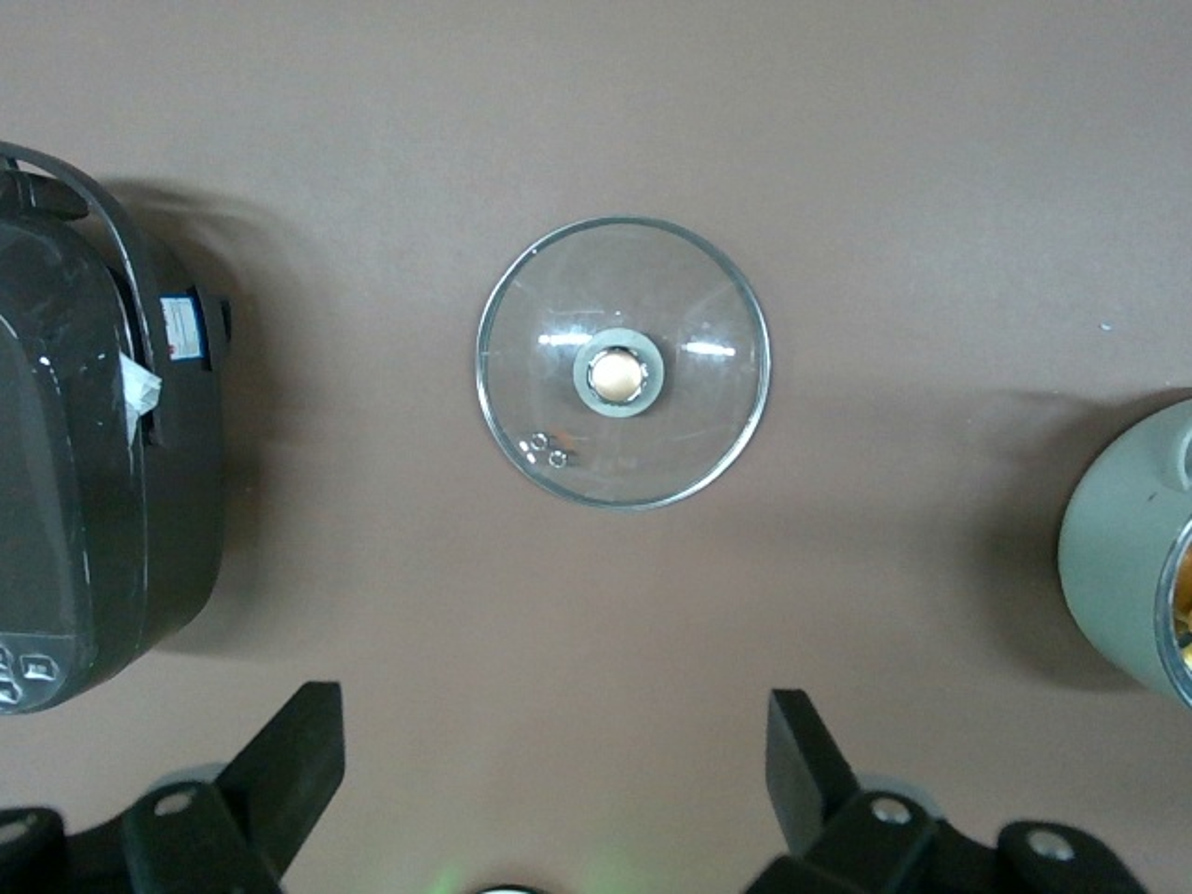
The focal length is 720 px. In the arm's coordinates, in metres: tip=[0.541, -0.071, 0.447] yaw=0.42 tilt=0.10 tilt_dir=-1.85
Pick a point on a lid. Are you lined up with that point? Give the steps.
Lid: pixel (623, 349)
Where the gripper would land: (623, 441)
Error right in the picture ≈ 0.002 m
Error up in the picture ≈ 0.077 m
Picture right, in the arm's axes = (cos(yaw), sin(yaw)) = (cos(0.42), sin(0.42)) = (0.913, 0.408)
Picture up, in the arm's axes = (-sin(yaw), cos(yaw)) = (-0.408, 0.913)
Move = error right * picture right + error up * picture up = 0.002 * (0.913, 0.408) + 0.077 * (-0.408, 0.913) = (-0.030, 0.071) m
New position = tip + move = (0.541, -0.071) + (-0.030, 0.071) = (0.511, 0.000) m
Length of the move = sqrt((-0.030)^2 + 0.071^2) = 0.077 m
Lined up (within 0.02 m)? 0.077 >= 0.02, so no
